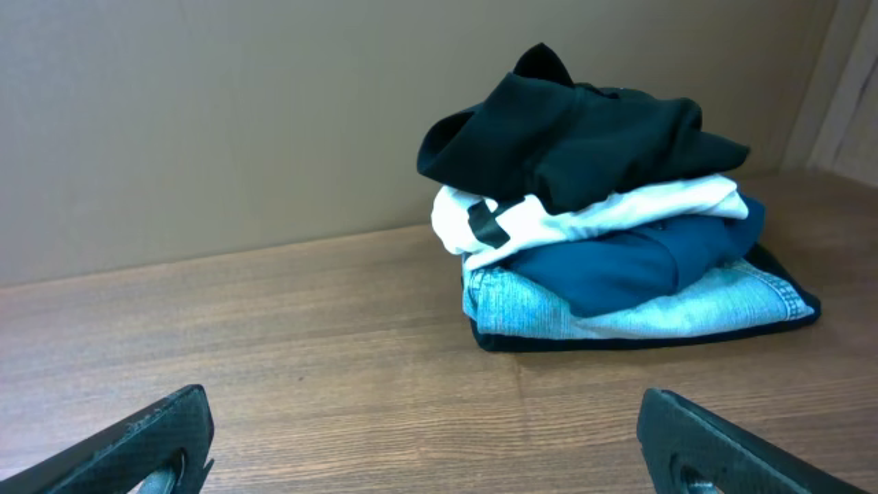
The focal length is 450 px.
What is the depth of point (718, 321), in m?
0.335
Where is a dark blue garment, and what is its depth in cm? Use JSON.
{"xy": [645, 261], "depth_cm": 32.0}
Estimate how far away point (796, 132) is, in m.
0.598
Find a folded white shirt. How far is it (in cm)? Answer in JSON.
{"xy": [590, 213], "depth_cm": 33.6}
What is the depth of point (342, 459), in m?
0.303
